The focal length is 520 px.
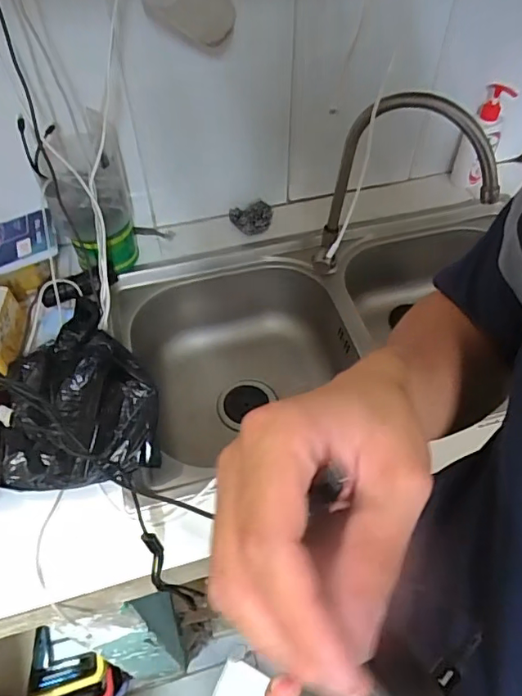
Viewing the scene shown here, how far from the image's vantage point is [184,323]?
92.2cm

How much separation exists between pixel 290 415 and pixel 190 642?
1.172m

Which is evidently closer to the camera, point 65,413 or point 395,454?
point 395,454

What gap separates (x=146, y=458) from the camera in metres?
0.628

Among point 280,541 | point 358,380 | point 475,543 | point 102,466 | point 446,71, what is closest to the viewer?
point 280,541

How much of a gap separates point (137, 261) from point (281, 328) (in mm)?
282

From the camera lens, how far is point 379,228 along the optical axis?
0.911m

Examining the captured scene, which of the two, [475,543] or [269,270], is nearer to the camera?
[475,543]

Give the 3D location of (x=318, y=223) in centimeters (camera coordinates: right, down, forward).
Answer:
(10.9, -23.7, 99.8)

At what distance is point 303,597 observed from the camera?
0.154m

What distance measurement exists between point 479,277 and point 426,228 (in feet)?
1.984

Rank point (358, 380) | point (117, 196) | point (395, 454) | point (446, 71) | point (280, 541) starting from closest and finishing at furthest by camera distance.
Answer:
point (280, 541), point (395, 454), point (358, 380), point (117, 196), point (446, 71)

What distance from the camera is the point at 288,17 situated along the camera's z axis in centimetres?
76.6

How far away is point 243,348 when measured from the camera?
37.85 inches

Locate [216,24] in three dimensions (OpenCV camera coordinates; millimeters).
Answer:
(-52, -376, 615)

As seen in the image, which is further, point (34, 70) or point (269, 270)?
point (269, 270)

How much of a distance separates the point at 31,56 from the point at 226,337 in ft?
1.662

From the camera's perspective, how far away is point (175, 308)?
895 mm

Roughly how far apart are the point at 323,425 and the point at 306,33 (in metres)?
0.831

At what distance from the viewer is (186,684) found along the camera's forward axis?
3.948ft

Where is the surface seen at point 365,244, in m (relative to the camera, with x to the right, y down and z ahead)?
(0.180, -0.179, 0.907)

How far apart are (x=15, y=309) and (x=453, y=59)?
2.472 ft

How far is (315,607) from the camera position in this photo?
0.503ft
